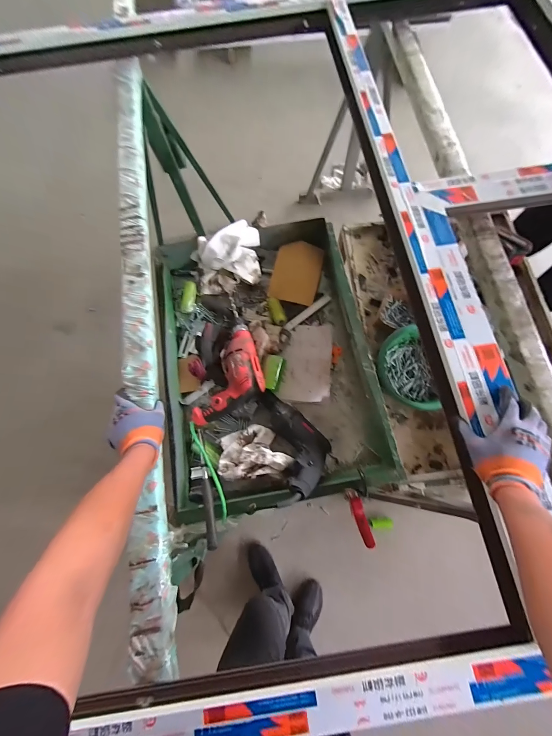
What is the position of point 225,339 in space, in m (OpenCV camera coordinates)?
(-0.136, -0.076, 0.762)

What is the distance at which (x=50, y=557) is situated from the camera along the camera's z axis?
28.0 cm

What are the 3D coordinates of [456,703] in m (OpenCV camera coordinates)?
(0.246, 0.457, 0.384)

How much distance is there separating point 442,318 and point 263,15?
1.15 m

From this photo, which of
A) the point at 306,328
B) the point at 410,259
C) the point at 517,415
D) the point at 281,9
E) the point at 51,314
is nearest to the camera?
the point at 517,415

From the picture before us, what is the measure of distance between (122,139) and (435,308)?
95.9cm

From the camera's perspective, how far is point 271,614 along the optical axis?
2.382 feet

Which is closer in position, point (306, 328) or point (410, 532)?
point (306, 328)

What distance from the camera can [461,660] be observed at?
1.322 feet

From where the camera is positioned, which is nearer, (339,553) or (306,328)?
(306,328)

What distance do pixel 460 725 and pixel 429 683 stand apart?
1.28 metres

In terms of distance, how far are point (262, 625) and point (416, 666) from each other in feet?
1.43

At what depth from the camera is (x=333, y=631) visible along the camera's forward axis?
1115 mm

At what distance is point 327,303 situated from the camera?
31.20 inches

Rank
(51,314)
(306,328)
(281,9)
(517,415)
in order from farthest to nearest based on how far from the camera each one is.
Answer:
(51,314)
(281,9)
(306,328)
(517,415)

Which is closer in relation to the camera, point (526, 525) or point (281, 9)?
point (526, 525)

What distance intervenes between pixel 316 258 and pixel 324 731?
0.97 meters

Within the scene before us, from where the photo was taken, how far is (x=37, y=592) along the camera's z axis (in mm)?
256

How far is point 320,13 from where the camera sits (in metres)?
0.88

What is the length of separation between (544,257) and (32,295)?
7.562 ft

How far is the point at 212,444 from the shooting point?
69.9 cm

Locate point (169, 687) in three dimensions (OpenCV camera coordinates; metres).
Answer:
(-0.170, 0.509, 0.449)

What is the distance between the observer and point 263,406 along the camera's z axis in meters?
0.74
